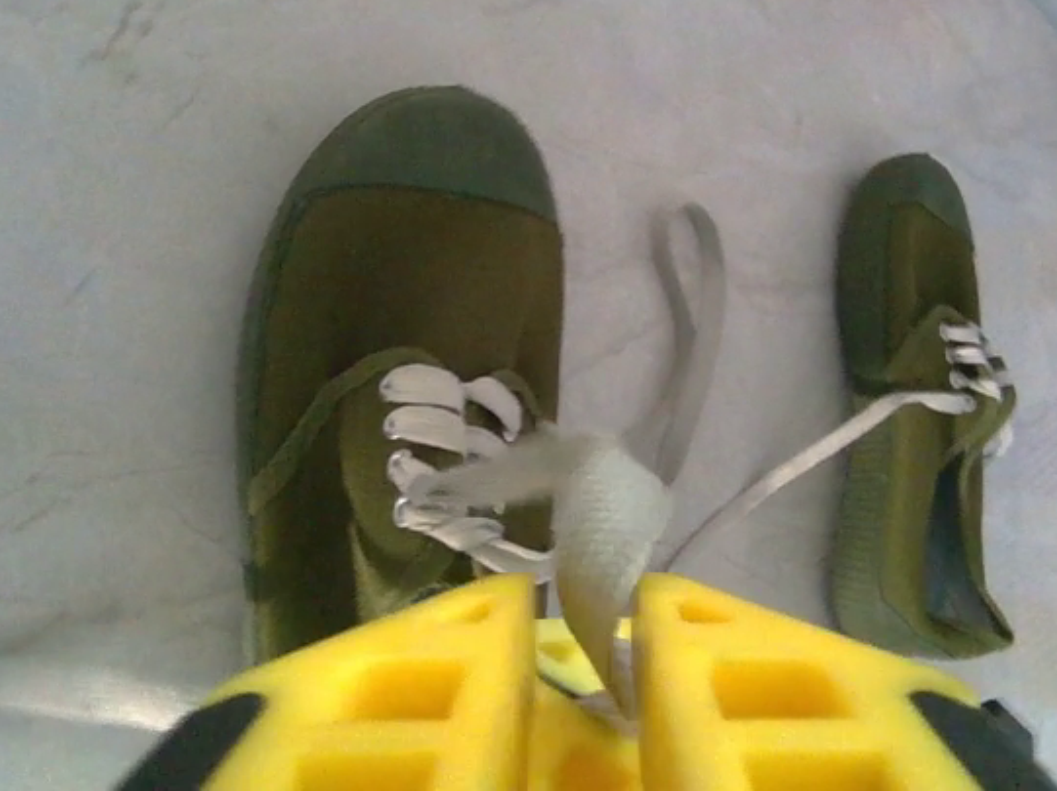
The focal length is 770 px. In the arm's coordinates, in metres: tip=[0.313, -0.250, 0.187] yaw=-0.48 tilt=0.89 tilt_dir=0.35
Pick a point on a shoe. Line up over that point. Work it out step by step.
Shoe: pixel (401, 352)
Where the gripper would land: (583, 614)
Offset right in the picture ≈ 0.032 m (as if seen from straight overhead; perspective puts the point's pixel left of the landing spot)
Offset up in the picture ≈ 0.045 m
Picture right, in the arm's axes = (cos(yaw), sin(yaw)) = (cos(-0.48), sin(-0.48)) = (0.887, -0.462)
Picture up, in the arm's axes = (-sin(yaw), cos(yaw)) = (0.462, 0.887)
Move = offset right × picture right + offset up × picture up = 0.032 × (0.887, -0.462) + 0.045 × (0.462, 0.887) = (0.049, 0.025) m
Target = tip + move = (0.313, -0.250) + (0.049, 0.025) = (0.362, -0.225) m
Length of the move = √(0.049² + 0.025²) = 0.055 m
Lined up before the move (within 0.02 m)? 0.055 ≥ 0.02, so no
